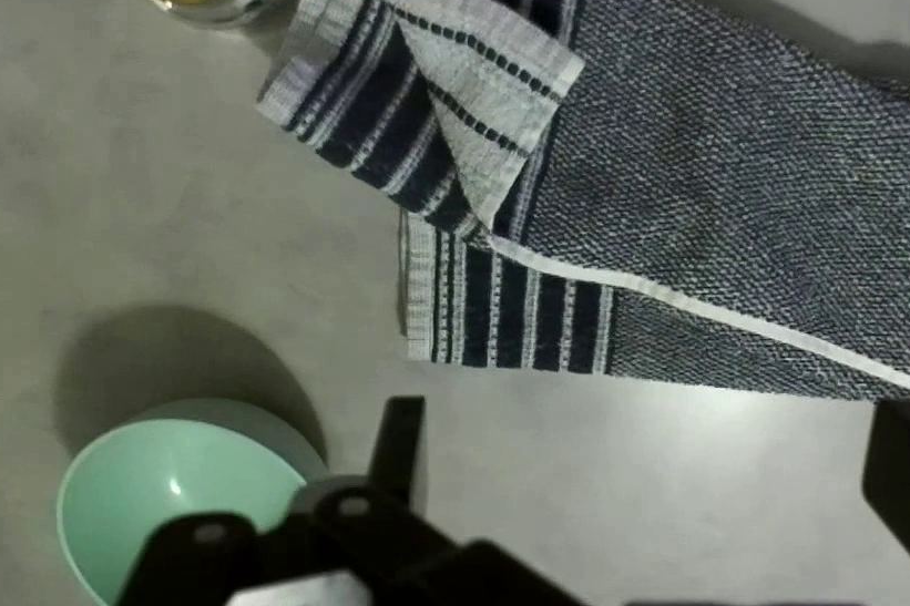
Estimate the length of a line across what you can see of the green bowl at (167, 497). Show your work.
Physical size ~ 14.8 cm
Edge pixels: (61, 546), (290, 426)
Apparent size = sqrt((290 - 61)**2 + (546 - 426)**2) = 259 px
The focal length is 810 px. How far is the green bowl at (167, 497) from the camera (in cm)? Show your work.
Distance from the camera = focal length * physical size / apparent size = 810 * 14.8 / 259 = 46.3 cm
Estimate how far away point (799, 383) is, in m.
0.438
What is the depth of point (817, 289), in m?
0.415
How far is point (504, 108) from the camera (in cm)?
37.8
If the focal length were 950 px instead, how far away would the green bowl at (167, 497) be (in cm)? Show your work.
Distance from the camera = focal length * physical size / apparent size = 950 * 14.8 / 259 = 54.3 cm
